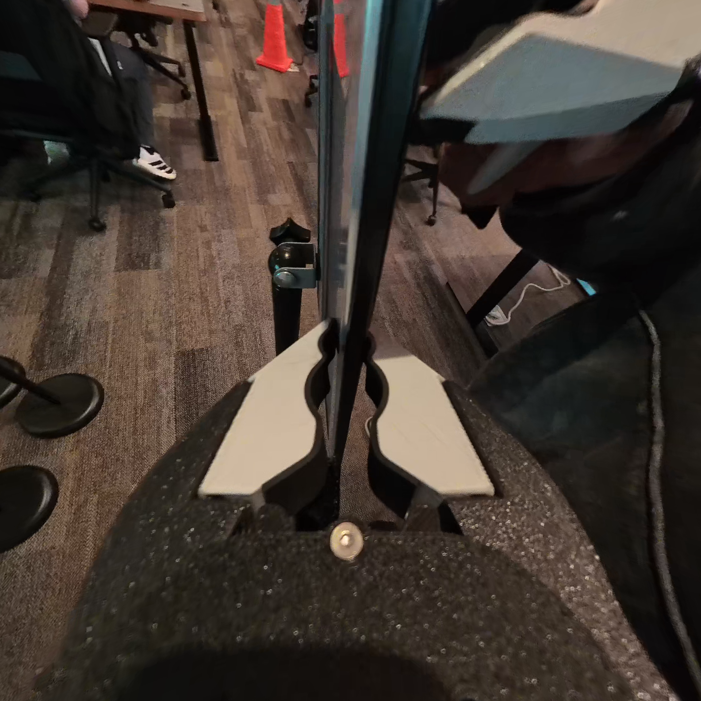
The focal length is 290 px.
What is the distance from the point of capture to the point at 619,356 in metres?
0.215

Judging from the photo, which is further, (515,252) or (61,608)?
(515,252)

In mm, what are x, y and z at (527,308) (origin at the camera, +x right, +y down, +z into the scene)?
(1114, -263, 1848)

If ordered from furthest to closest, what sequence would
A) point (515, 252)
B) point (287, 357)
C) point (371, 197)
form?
point (515, 252)
point (287, 357)
point (371, 197)

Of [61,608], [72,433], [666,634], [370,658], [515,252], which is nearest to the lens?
[370,658]

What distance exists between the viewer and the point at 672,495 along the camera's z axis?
156mm

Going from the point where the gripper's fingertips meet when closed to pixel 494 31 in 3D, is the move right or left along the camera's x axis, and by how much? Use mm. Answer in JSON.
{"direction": "right", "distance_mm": 41}

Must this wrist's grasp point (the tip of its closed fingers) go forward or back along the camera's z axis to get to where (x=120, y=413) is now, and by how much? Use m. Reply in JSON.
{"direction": "forward", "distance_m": 0.957}

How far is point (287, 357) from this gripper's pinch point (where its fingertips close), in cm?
5.5

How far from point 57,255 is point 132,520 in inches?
77.14

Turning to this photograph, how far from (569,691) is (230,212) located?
6.850 ft

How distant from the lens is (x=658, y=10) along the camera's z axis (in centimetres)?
6.5

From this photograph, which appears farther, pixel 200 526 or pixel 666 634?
pixel 666 634

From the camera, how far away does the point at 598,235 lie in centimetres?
18.0

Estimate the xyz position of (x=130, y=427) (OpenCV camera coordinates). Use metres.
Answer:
(-0.817, 0.287, 1.092)

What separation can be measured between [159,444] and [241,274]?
2.931 ft

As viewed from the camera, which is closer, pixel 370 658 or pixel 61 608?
pixel 370 658

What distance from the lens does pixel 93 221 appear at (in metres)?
1.470

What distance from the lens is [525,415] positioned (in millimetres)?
261

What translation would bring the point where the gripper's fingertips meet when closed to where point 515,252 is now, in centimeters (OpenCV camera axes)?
(119.5, -69.5, 197.5)

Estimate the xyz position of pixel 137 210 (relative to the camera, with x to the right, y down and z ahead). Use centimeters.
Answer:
(-118.8, -78.4, 164.3)

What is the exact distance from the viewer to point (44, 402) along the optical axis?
3.442 ft

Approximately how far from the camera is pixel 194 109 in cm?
227.6

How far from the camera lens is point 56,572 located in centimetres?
86.5

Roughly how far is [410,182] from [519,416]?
8.271 feet

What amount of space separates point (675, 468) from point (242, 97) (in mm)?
3425

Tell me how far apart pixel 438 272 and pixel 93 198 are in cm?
189.1
